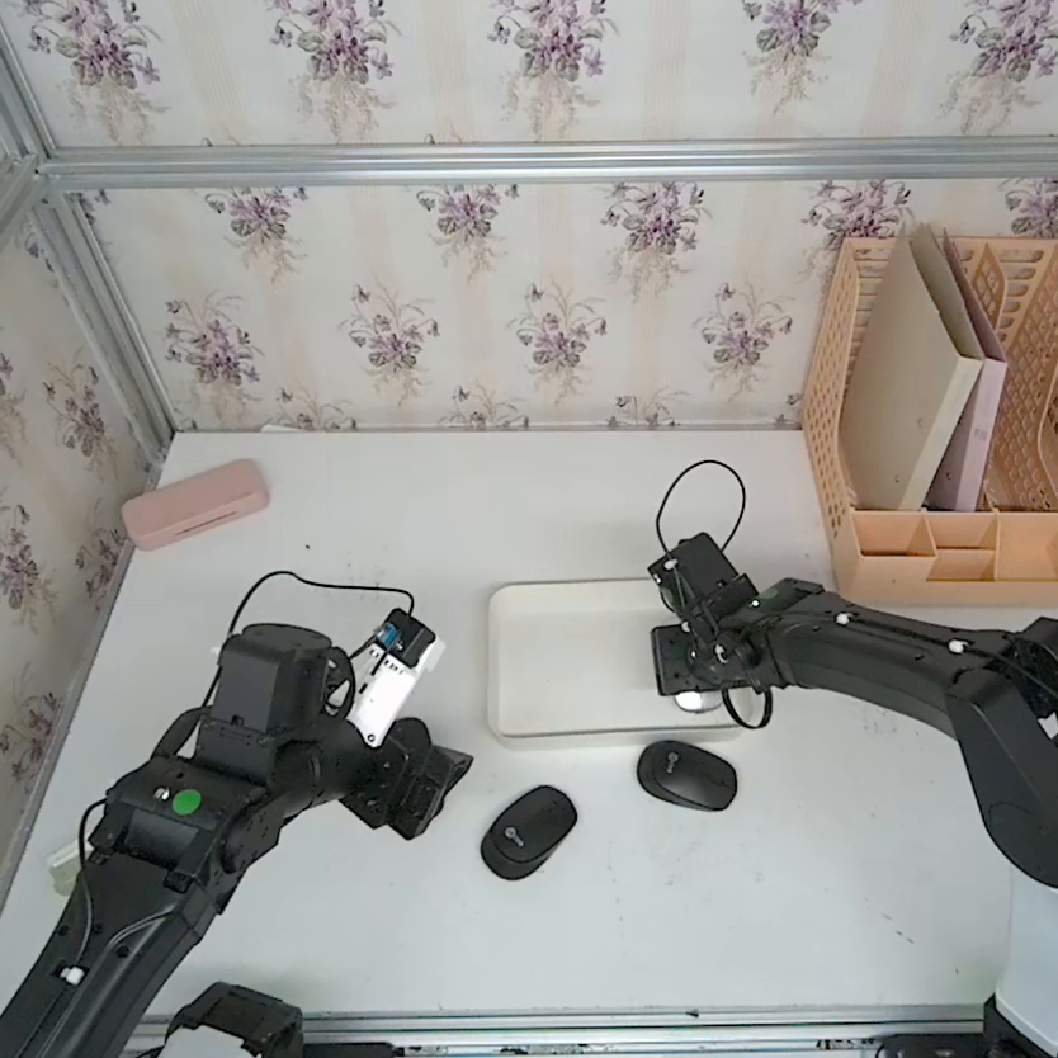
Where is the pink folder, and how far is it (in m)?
(962, 483), 1.006 m
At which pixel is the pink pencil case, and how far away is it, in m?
(175, 509), 1.115 m
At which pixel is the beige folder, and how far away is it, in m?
(911, 363), 1.009 m
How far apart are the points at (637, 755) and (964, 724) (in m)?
0.453
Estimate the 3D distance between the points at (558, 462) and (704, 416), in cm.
20.7
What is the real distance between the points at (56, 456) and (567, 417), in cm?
61.6
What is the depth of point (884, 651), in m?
0.600
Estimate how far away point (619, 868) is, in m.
0.868
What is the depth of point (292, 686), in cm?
57.7
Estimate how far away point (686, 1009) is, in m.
0.800
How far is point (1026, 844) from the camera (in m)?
0.522
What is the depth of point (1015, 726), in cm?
51.0
